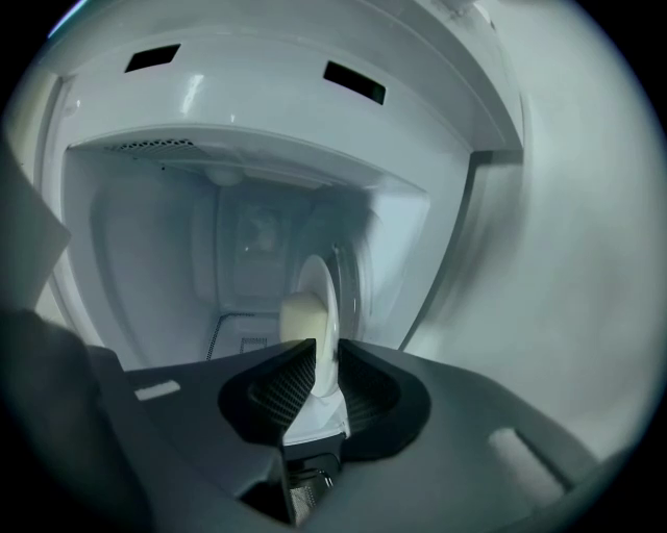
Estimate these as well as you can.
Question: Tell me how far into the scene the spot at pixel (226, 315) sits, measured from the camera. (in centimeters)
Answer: 30.0 cm.

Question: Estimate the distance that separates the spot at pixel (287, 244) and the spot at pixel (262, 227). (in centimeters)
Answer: 6.4 cm.

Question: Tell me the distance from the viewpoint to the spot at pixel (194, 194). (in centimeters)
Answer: 19.4 cm.

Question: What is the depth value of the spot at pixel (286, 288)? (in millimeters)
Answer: 361 mm.

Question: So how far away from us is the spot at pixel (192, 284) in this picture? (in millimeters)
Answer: 223 mm.

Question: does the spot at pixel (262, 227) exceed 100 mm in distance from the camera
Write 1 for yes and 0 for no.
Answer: 1

